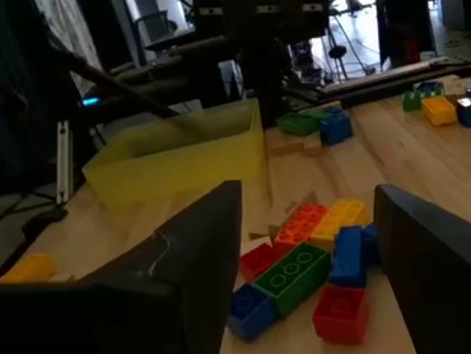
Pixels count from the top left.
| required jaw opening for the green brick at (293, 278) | 3.7cm |
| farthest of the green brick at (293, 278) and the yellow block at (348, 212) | The yellow block |
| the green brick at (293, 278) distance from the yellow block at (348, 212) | 10.1cm |
